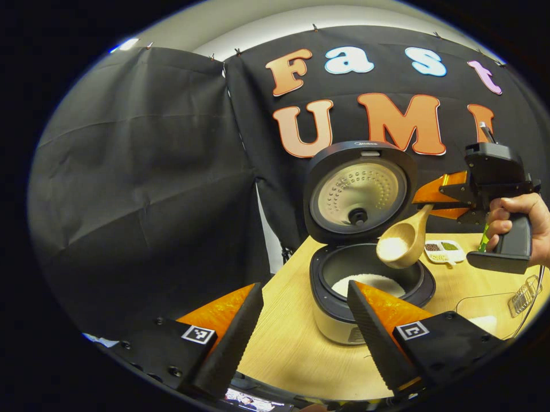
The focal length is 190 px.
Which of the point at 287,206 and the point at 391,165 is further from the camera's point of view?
the point at 287,206

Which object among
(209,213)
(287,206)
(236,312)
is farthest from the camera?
(287,206)

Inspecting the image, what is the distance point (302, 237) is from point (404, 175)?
92.7 centimetres

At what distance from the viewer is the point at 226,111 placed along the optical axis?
88.3 centimetres

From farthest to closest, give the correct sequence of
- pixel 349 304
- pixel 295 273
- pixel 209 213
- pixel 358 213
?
pixel 209 213 → pixel 295 273 → pixel 358 213 → pixel 349 304

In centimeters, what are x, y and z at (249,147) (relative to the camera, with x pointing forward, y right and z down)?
(99.2, -15.2, -37.4)

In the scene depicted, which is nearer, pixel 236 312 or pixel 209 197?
pixel 236 312

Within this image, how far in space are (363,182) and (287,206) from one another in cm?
79.0

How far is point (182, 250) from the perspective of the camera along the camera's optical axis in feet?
2.133

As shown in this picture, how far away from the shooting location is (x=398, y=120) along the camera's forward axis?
52.6cm

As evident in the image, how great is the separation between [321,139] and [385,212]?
0.556 metres

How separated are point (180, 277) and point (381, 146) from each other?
2.675 feet

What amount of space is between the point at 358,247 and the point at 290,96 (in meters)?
0.835

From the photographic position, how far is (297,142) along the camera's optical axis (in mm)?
841

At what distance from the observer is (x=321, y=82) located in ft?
2.111

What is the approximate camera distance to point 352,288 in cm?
11.8

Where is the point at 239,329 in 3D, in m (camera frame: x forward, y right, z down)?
(0.081, -0.024, 0.079)

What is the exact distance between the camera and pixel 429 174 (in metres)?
0.536

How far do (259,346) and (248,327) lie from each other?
30.5 cm

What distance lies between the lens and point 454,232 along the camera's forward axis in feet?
1.716

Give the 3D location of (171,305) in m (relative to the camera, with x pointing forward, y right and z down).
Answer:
(0.575, -0.459, 0.468)

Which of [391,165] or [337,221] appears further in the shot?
[337,221]

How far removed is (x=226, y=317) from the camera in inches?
3.47
